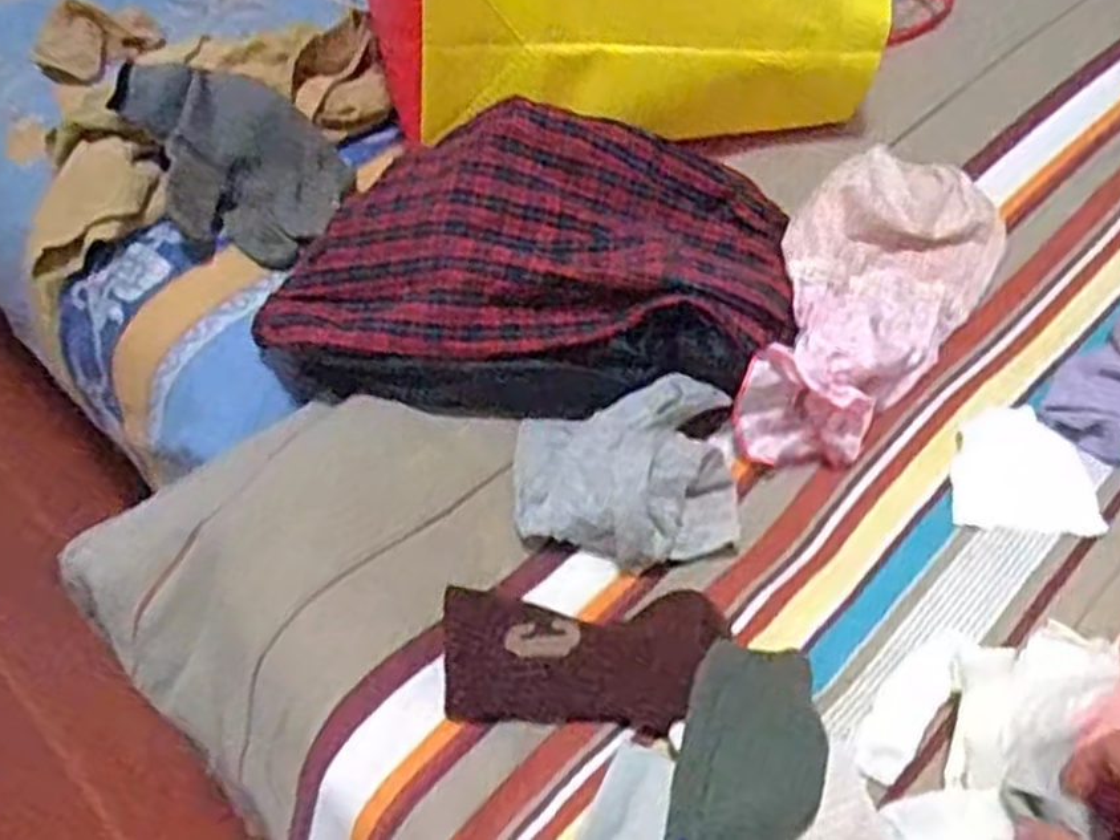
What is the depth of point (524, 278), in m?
0.536
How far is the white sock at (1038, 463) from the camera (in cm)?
55.4
